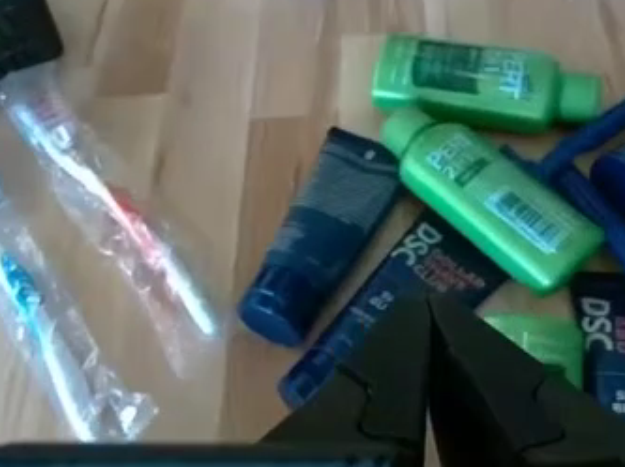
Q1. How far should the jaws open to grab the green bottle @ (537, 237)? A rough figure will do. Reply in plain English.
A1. Around 3 cm, I'd say.

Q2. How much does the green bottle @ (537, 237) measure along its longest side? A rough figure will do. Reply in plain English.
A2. I'd put the green bottle @ (537, 237) at 10 cm.

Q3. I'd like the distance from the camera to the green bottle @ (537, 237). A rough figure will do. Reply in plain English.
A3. 22 cm.

